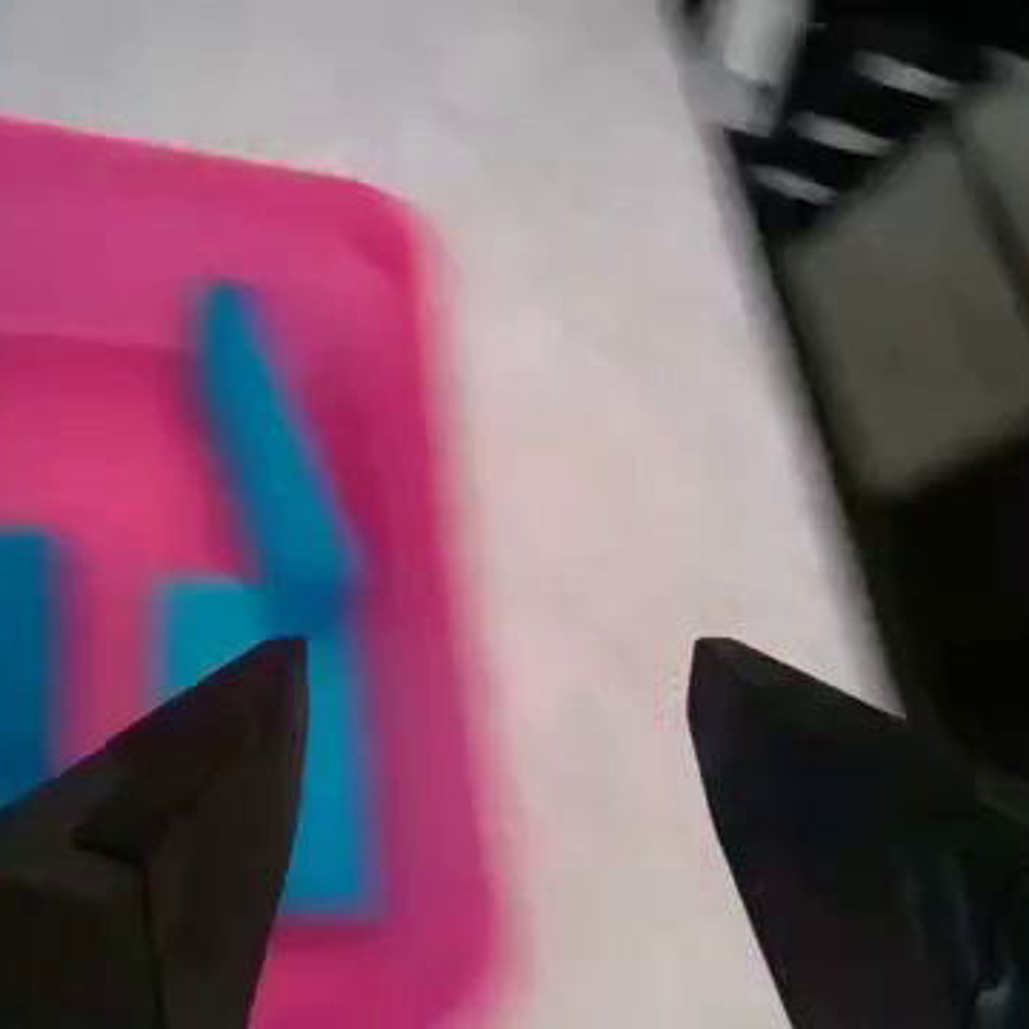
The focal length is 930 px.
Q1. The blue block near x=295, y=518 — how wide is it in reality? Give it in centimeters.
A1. 2.1 cm

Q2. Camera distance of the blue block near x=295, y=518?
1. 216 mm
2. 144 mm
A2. 1.

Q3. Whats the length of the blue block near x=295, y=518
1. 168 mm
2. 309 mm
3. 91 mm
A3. 3.

